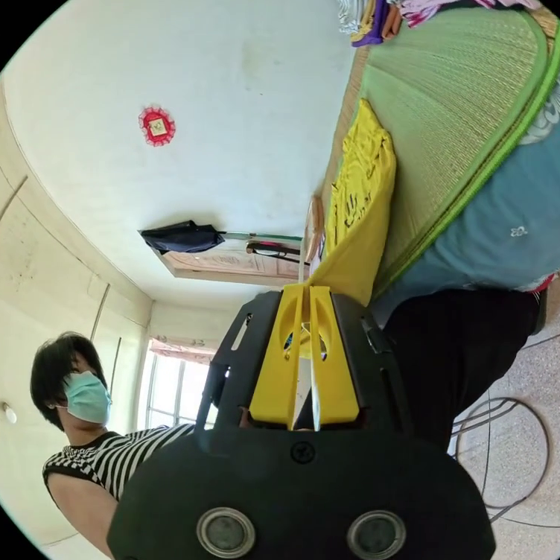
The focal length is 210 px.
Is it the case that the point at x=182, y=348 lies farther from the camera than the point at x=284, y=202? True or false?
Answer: true
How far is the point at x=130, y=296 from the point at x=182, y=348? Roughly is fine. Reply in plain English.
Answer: 1.5 m
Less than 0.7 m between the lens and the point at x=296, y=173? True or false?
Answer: false
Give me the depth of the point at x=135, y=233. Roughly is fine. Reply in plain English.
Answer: About 2.4 m.
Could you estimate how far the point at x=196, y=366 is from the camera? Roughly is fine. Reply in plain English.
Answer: The point at x=196, y=366 sits about 4.1 m away.
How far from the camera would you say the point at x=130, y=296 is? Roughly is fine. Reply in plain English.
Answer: Around 3.7 m.
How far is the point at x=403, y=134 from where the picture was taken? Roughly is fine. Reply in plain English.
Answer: 0.4 m.
